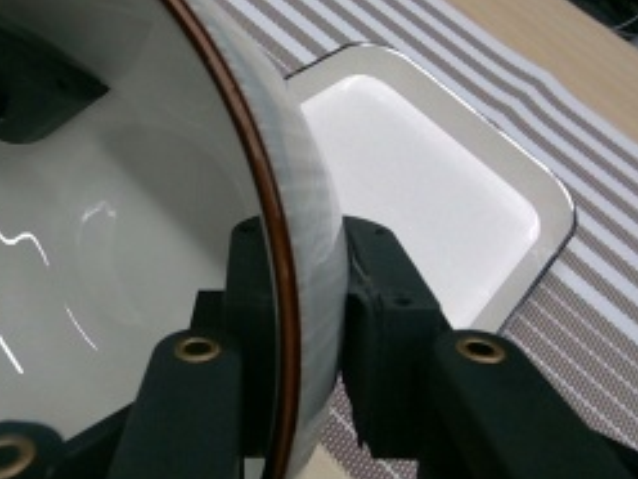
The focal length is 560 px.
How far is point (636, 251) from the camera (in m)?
0.302
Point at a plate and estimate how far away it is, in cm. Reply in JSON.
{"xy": [436, 178], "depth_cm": 29.1}
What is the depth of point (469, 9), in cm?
40.6
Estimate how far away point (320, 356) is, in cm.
7.5
